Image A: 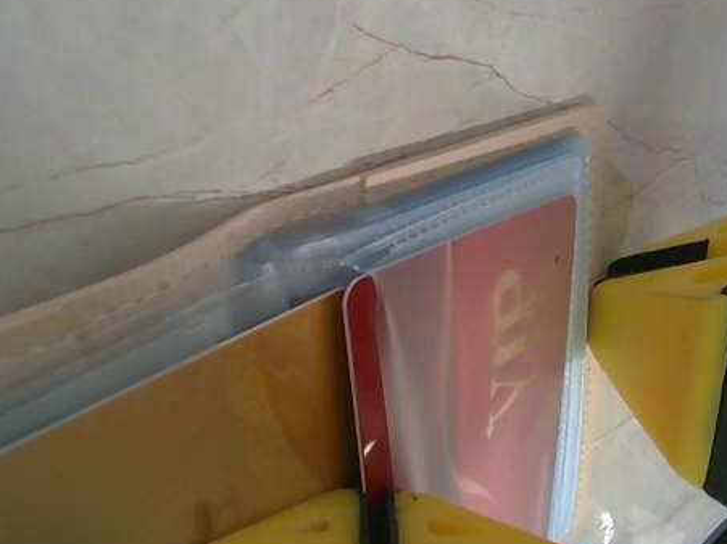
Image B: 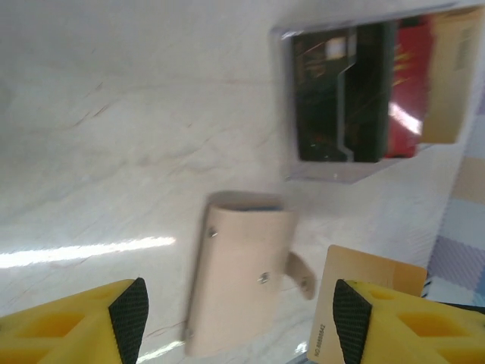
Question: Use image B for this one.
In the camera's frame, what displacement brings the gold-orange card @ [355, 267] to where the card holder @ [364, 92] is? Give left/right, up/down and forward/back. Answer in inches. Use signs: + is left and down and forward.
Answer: -0.3, -4.2, +0.1

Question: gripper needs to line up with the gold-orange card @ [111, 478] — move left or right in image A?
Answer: left

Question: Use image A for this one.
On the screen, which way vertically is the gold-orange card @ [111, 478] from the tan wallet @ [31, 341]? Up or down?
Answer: down

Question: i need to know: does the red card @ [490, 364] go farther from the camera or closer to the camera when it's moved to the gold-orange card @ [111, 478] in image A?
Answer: closer

